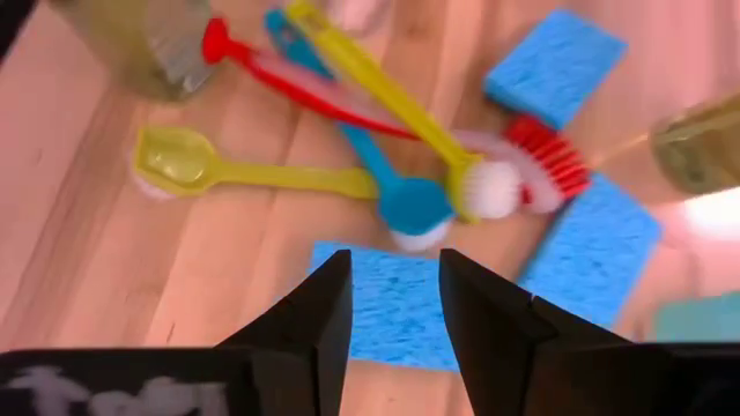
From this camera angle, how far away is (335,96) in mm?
231

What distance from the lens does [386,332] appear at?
0.703 feet

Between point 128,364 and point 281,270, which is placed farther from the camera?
point 281,270

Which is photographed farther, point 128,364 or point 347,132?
point 347,132

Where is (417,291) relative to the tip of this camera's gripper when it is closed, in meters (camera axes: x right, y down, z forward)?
(0.019, 0.031, 0.113)

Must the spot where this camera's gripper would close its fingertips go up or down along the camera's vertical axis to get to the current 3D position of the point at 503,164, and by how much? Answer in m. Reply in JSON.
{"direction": "up", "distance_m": 0.044}

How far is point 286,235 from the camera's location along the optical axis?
0.765 feet

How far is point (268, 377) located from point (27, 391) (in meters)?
0.02

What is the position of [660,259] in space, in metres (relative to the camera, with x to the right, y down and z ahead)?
(0.212, 0.038, 0.271)

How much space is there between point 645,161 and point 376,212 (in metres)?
0.22

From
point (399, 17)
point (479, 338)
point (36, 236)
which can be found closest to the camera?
point (479, 338)

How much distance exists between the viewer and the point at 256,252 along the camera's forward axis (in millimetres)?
228

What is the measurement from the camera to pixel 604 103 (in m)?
0.30

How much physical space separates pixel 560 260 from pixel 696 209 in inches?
5.53

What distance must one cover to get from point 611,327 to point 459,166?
0.14 metres

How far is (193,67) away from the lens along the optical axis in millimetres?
227

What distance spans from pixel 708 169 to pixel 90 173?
1.361 feet

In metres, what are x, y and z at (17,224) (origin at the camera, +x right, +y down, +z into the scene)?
(-0.199, 0.010, 0.211)

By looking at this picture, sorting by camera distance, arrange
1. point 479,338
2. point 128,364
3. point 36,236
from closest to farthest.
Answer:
1. point 128,364
2. point 479,338
3. point 36,236

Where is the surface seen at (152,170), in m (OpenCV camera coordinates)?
(-0.117, -0.020, 0.202)

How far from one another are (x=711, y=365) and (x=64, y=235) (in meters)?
0.27

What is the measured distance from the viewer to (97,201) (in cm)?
22.1

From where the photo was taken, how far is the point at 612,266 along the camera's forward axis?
0.808 ft

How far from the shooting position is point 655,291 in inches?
10.39

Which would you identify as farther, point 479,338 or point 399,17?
point 399,17

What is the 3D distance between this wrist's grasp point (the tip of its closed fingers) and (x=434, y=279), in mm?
122

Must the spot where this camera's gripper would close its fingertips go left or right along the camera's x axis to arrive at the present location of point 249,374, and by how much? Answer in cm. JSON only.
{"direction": "left", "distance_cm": 2.2}
